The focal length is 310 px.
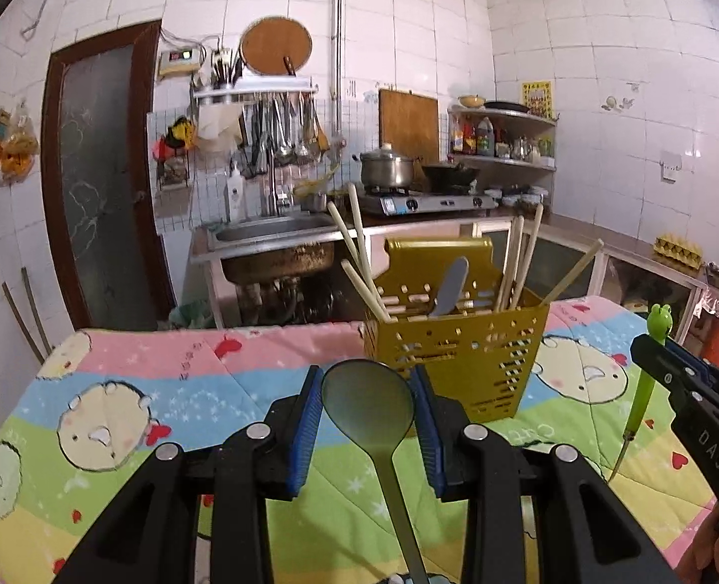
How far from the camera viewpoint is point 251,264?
3.377 ft

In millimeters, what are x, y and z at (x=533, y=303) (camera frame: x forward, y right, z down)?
(243, 154, 9)

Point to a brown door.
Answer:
(100, 180)

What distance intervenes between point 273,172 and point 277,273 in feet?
1.827

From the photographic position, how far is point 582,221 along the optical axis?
155.3 centimetres

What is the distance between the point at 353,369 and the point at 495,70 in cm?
265.0

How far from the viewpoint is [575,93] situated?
131.3 centimetres

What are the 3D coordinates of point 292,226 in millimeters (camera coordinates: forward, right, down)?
(1167, -259, -254)

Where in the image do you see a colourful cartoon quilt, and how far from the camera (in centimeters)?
(141, 395), 28.6 centimeters

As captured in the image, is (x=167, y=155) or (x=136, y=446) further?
(x=167, y=155)

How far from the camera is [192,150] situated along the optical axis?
3.856 ft

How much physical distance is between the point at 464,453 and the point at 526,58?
255.0cm

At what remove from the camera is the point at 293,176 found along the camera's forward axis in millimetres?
1421

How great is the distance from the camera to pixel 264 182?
1.341 meters

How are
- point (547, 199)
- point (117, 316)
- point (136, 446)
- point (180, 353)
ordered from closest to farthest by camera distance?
point (136, 446), point (180, 353), point (117, 316), point (547, 199)

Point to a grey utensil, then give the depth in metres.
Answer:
[449,288], 0.260 metres

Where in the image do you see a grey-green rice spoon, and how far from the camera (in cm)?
[369, 404], 11.2 cm

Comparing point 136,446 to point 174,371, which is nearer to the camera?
point 136,446

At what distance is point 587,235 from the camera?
1159 mm

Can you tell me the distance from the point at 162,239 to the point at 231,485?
5.038 feet

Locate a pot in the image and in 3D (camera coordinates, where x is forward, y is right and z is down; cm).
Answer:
[386, 169], at (126.9, 11.3, -53.2)

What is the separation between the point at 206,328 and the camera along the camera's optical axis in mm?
1147

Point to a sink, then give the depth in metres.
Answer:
(270, 240), 0.966 metres
